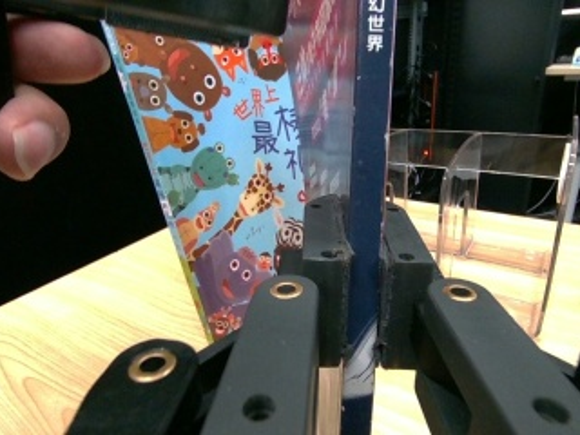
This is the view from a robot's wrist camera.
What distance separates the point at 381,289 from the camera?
About 7 cm.
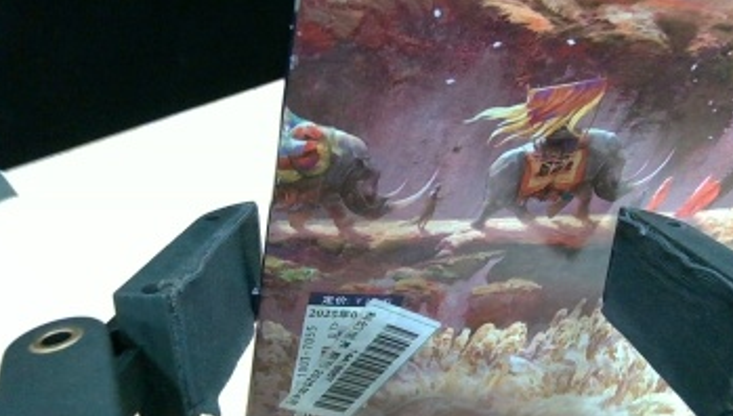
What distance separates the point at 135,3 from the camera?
About 72 cm.
